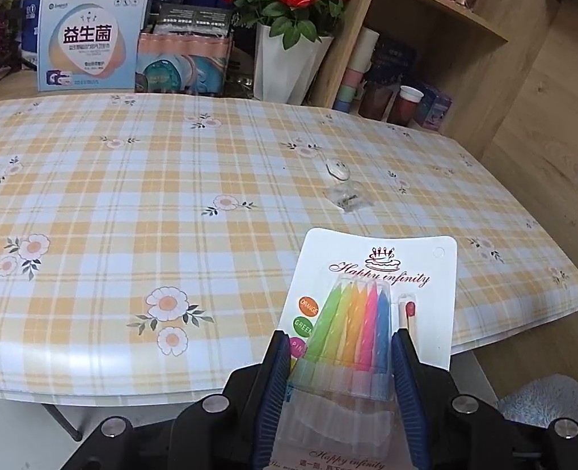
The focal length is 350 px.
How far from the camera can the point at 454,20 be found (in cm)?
86.3

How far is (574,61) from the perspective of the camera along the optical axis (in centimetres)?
59.7

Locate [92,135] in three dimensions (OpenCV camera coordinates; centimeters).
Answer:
(-31.9, -15.7, 47.9)

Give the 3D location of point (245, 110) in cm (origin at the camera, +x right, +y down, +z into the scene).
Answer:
(-9.2, -24.6, 66.2)

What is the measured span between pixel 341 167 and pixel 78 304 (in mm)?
420

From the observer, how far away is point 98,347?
252 mm

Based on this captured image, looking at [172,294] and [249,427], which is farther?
[172,294]

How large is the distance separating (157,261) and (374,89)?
0.74 m

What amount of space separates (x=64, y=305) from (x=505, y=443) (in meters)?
0.33

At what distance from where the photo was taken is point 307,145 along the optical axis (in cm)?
60.4

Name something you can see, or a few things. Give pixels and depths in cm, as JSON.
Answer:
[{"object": "candle pack", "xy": [375, 303], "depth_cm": 14.5}]

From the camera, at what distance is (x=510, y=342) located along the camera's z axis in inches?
32.07

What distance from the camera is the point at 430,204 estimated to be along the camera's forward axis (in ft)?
1.83

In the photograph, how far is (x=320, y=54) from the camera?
71.0cm

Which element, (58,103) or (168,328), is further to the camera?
(58,103)

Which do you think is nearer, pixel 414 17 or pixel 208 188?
pixel 208 188

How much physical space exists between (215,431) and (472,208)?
0.65 metres

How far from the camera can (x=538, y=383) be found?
1.092 ft
